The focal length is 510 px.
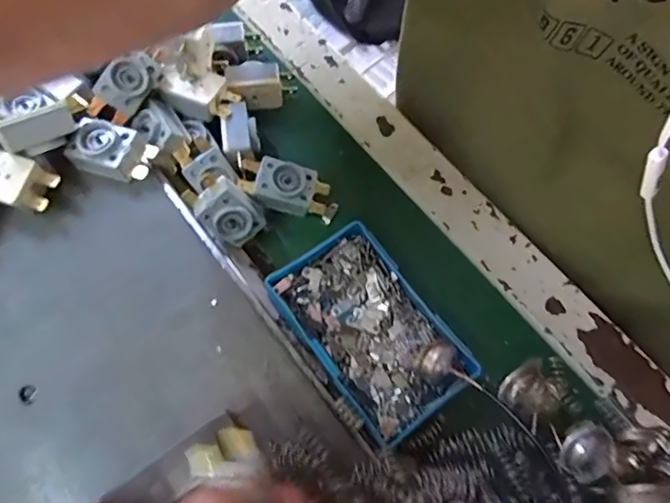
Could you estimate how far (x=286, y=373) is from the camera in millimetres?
272

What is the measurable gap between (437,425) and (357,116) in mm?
215

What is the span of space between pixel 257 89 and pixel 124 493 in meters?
0.256

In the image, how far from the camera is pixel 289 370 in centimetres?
27.4

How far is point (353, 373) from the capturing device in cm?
29.4

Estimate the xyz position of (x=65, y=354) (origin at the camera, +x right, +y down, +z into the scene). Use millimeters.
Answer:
(-147, 56, 277)

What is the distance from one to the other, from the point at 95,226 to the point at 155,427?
0.124 meters

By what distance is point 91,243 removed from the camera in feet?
0.984

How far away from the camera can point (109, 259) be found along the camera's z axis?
0.298 m

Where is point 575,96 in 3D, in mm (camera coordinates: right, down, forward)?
(125, -81, 265)

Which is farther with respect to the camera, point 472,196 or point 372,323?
point 472,196

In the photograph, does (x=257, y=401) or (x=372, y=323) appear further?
(x=372, y=323)

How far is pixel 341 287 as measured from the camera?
0.312 metres

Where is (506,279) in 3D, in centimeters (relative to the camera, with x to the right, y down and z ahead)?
(10.9, 1.8, 32.5)

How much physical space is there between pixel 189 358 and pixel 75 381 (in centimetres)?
6.2

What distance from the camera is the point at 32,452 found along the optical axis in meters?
0.258

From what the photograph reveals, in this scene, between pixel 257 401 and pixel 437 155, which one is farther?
pixel 437 155

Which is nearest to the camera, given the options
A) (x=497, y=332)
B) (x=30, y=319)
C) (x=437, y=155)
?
(x=30, y=319)

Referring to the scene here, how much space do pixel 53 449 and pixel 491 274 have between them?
265 mm

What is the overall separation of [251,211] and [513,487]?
0.214 metres

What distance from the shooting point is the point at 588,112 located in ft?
0.861

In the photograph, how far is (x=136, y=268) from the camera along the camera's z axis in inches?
11.69

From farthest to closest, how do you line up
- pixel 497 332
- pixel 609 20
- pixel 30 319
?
1. pixel 497 332
2. pixel 30 319
3. pixel 609 20
